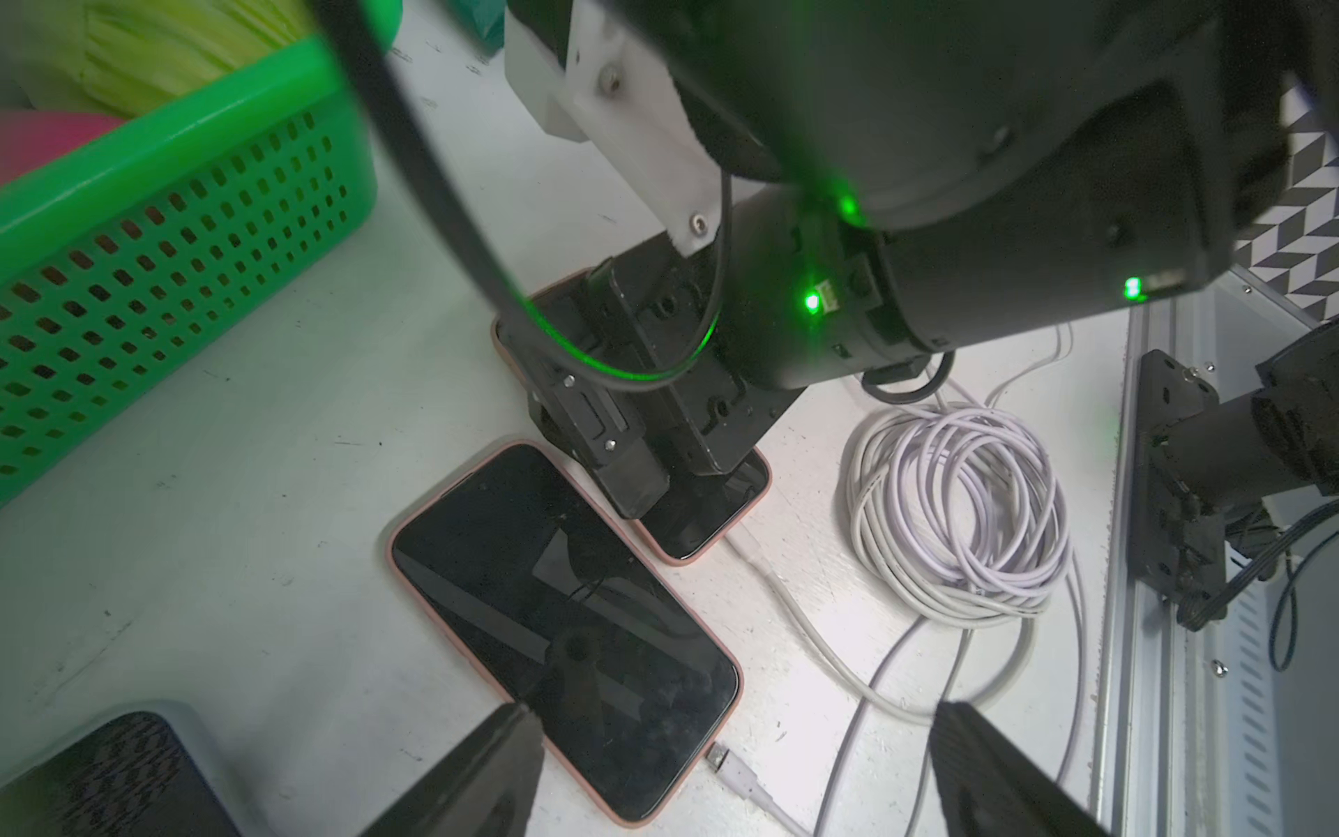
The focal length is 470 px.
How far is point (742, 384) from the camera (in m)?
0.151
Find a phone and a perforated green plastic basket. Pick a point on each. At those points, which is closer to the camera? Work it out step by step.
Phone: at (565, 620), depth: about 19.6 cm
Perforated green plastic basket: at (155, 234), depth: about 15.2 cm
Depths: 15.2 < 19.6
Closer to the camera: perforated green plastic basket
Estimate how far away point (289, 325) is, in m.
0.214
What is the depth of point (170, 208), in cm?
15.0
